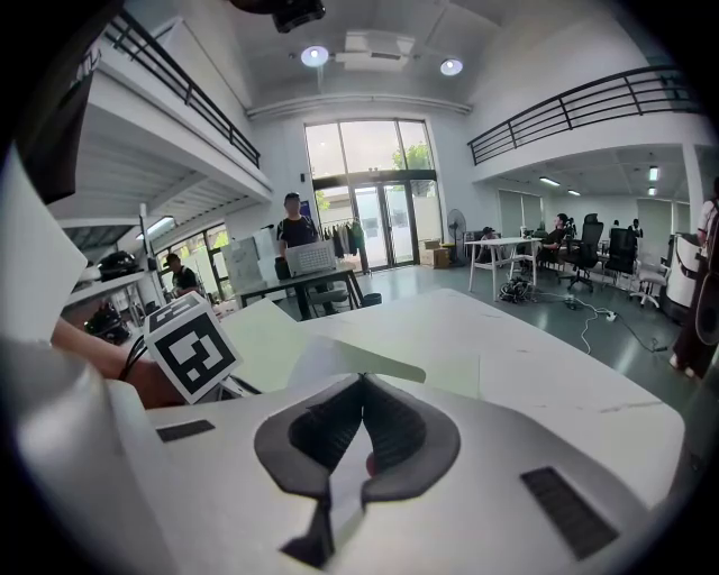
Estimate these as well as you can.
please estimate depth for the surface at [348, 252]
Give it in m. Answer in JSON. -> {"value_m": 5.13}
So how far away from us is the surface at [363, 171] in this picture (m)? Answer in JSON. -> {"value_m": 4.93}
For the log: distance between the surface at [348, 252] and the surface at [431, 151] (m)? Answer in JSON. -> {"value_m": 4.83}
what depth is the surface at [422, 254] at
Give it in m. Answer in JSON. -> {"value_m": 5.70}
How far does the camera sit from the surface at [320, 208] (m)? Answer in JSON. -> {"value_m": 5.11}
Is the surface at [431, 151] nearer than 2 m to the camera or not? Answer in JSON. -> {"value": false}
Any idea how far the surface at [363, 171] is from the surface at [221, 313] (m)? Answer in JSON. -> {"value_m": 6.47}
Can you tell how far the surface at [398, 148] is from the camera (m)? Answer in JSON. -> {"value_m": 4.92}
